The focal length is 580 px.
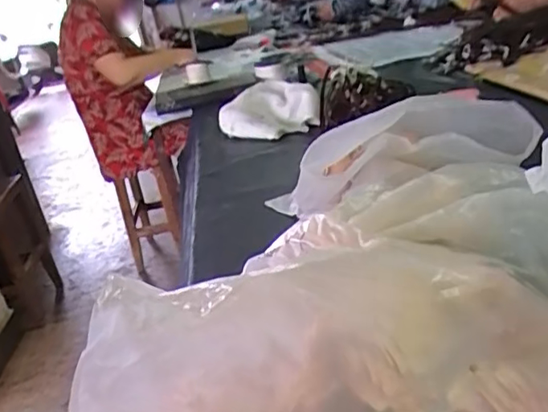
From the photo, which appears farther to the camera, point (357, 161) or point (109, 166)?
point (109, 166)

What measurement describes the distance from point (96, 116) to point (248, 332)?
6.223 ft

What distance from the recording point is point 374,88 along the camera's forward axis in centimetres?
112.0

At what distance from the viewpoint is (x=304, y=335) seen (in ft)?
1.046

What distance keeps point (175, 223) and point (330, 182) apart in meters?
1.640

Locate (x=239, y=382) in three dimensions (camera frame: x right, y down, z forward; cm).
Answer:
(-1.9, 9.8, 32.2)

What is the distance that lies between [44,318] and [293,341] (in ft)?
6.667

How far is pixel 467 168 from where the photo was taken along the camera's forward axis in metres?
0.522

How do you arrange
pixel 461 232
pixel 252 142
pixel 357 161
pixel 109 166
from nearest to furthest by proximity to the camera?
pixel 461 232 < pixel 357 161 < pixel 252 142 < pixel 109 166

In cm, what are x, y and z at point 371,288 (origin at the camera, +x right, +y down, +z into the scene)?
(5.8, 4.9, 34.4)

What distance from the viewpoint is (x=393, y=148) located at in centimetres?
62.5

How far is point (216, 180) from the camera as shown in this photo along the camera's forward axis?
3.431ft

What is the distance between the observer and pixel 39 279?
7.545 feet

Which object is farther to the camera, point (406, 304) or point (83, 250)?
point (83, 250)

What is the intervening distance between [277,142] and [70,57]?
1104 mm

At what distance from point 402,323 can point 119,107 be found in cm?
184.5

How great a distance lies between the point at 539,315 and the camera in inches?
14.67

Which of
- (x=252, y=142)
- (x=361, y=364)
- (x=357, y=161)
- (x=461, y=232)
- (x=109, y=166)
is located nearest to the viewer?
(x=361, y=364)

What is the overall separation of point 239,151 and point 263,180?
0.554 ft

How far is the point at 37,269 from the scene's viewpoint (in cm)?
230.9

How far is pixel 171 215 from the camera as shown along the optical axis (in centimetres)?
217.7

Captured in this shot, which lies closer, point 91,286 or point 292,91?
point 292,91

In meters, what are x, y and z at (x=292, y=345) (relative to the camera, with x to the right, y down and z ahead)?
(0.010, 0.077, 0.319)
